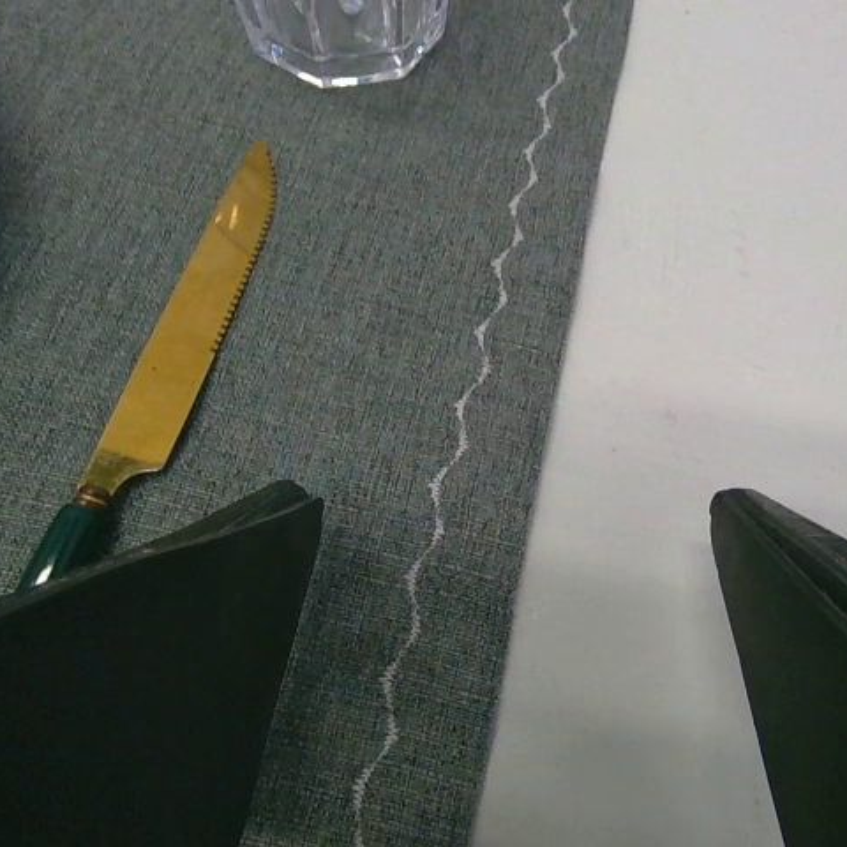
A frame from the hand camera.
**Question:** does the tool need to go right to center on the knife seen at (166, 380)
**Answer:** no

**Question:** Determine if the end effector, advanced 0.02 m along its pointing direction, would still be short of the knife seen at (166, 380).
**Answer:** yes

